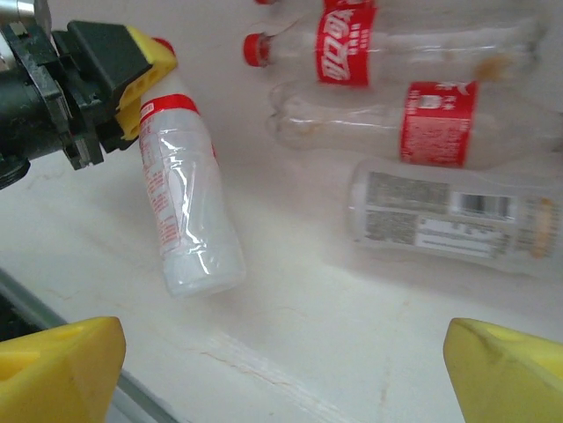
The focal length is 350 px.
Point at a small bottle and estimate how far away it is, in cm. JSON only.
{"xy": [487, 219], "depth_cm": 21.0}
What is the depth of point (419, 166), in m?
0.242
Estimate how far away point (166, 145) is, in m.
0.238
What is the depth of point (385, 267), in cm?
28.9
